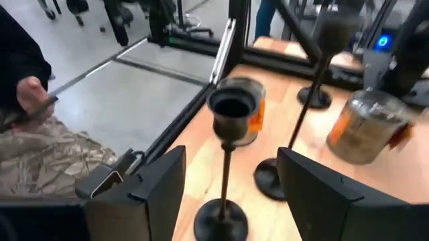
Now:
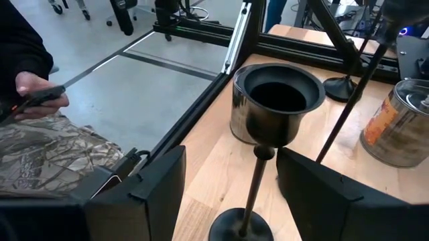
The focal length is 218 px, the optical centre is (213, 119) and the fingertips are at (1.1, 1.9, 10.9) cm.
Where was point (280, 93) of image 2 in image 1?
[234, 106]
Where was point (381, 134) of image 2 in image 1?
[340, 136]
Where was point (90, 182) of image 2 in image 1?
[89, 182]
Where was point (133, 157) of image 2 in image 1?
[129, 157]
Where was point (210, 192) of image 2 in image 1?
[196, 186]
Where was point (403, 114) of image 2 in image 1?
[355, 120]
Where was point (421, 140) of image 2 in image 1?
[371, 141]
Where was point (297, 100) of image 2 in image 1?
[244, 110]
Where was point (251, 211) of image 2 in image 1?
[227, 199]
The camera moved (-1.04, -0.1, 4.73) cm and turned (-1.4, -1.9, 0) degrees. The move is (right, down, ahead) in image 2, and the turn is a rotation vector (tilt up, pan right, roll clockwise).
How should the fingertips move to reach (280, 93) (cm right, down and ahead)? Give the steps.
Same point in image 1: (234, 106)
Lens distortion: small
With the camera's turn undone = (234, 106) rotated by (1.4, 1.9, 0) degrees = (241, 101)
Shift in x = 241 - 280 = -39 px
Pixels from centre = 241 - 213 = 28 px
Depth = (focal length * move right - pixels from centre * move ahead) / shift = (218 * (-1.04) - 28 * 4.73) / (-39) = (-226.72 - 132.44) / (-39) = -359.16 / (-39) = 9.2 cm
Right of the camera = (x - centre x) * depth / focal length = (280 - 213) * 9.2 / 218 = 2.8 cm
Down from the camera = (y - centre y) * depth / focal length = (93 - 119) * 9.2 / 218 = -1.1 cm
From the fingertips = (right, down, depth) - fingertips = (2.8, -1.1, 9.2) - (1.1, 1.9, 10.9) = (1.7, -3.0, -1.7) cm
Between the fingers? no
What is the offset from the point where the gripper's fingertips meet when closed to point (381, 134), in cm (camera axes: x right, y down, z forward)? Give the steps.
Same point in image 1: (340, 136)
Lens distortion: small
With the camera's turn undone = (340, 136) rotated by (1.4, 1.9, 0) degrees = (350, 131)
Shift in x = 350 - 381 = -31 px
Pixels from centre = 350 - 213 = 137 px
Depth = (focal length * move right - pixels from centre * move ahead) / shift = (218 * (-1.04) - 137 * 4.73) / (-31) = (-226.72 - 648.01) / (-31) = -874.73 / (-31) = 28.2 cm
Right of the camera: about 22.0 cm
Down from the camera: about 1.9 cm
From the fingertips = (right, down, depth) - fingertips = (22.0, 1.9, 28.2) - (1.1, 1.9, 10.9) = (20.9, 0.0, 17.3) cm
Between the fingers? no
